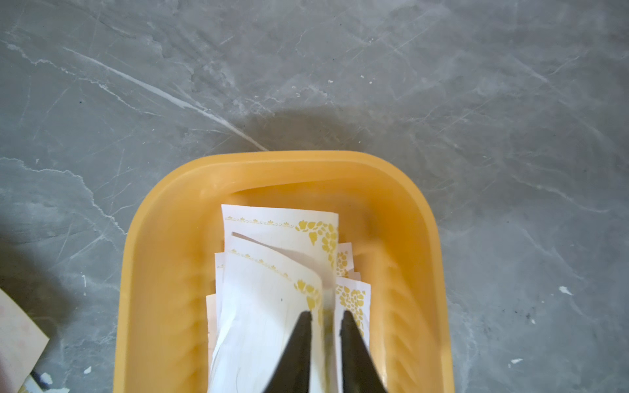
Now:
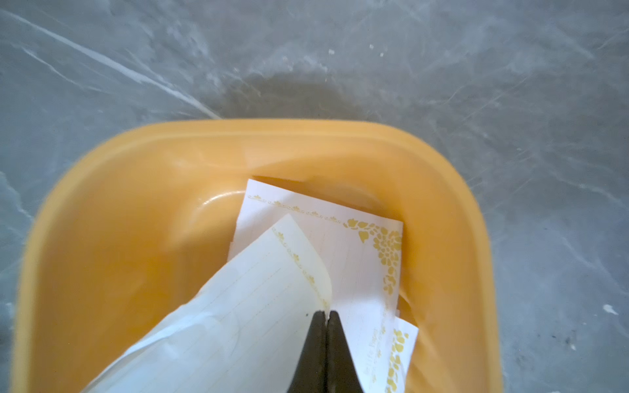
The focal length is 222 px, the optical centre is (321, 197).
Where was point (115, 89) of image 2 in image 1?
[164, 113]
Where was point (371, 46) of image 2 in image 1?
[362, 76]
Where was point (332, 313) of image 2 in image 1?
on the gripper
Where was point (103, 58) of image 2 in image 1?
[156, 89]
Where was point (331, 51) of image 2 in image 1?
[330, 81]
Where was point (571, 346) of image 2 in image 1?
[531, 320]
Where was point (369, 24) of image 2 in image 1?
[360, 59]
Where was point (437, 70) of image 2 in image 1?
[416, 94]
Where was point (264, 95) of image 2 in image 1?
[277, 116]
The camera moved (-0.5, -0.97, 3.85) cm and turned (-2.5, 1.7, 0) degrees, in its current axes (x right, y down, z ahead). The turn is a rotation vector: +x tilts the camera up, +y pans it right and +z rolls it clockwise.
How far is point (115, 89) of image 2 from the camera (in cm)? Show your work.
Match in image 1: (164, 113)
Lens distortion: small, but non-square pixels can throw off triangulation
Estimated depth ≈ 14.9 cm
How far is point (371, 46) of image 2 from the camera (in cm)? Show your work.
Match in image 1: (362, 76)
Lens distortion: small, but non-square pixels can throw off triangulation
Estimated depth ≈ 16.3 cm
